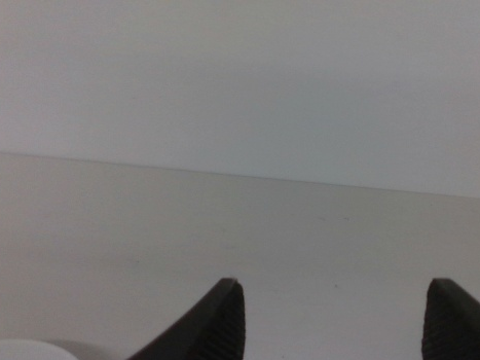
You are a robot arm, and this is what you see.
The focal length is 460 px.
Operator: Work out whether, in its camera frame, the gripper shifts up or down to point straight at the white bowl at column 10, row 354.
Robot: down
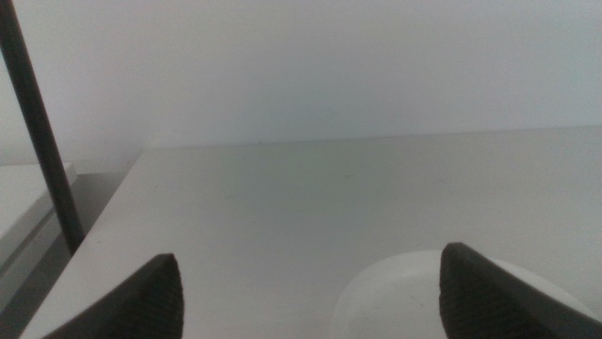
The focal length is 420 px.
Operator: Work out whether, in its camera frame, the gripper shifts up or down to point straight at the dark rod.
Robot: up
